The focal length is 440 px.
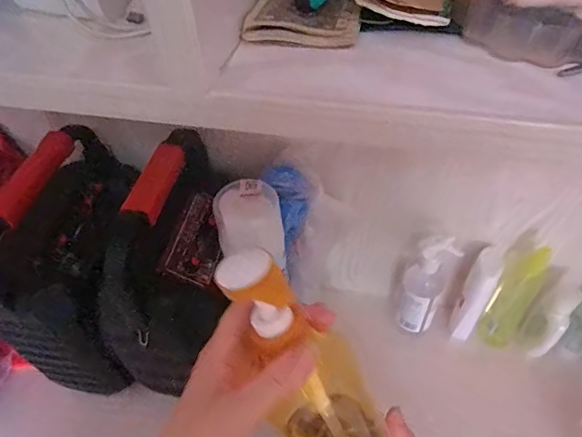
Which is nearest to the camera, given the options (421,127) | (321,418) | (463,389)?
(421,127)

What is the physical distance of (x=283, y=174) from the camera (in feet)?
1.66

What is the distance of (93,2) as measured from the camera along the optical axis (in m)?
0.21

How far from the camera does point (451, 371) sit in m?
0.67

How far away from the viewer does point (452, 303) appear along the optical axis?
2.197ft

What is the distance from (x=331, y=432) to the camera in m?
0.33

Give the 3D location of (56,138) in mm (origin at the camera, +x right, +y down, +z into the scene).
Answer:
(-258, -88, 489)

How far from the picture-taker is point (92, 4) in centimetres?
21.3

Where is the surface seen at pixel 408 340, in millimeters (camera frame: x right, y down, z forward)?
(189, 197, 708)

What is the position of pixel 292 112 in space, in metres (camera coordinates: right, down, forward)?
(0.001, -0.043, 0.178)

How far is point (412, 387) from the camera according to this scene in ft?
2.26

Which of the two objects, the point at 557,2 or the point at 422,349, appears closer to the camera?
the point at 557,2

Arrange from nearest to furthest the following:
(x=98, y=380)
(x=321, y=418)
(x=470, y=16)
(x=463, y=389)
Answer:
(x=470, y=16) → (x=321, y=418) → (x=98, y=380) → (x=463, y=389)

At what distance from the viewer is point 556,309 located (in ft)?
1.87

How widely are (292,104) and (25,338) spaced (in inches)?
19.27

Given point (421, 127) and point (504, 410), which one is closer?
point (421, 127)

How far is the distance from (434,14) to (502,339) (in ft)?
1.85

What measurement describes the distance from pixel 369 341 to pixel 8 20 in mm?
651

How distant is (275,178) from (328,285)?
0.27 meters

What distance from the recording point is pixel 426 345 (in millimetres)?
694

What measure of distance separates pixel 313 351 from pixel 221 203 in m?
0.20

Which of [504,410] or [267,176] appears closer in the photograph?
[267,176]

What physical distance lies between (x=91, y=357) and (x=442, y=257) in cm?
46.7
